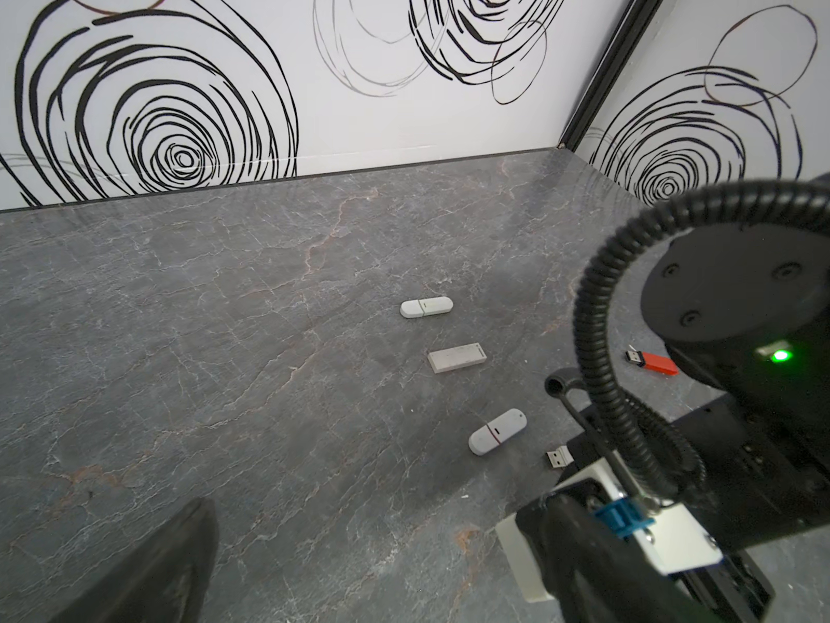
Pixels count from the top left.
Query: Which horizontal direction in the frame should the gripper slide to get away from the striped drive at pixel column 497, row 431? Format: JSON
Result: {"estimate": "left"}
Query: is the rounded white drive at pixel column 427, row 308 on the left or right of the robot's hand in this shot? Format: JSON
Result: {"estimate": "right"}
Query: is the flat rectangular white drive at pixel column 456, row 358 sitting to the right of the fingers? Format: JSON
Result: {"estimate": true}
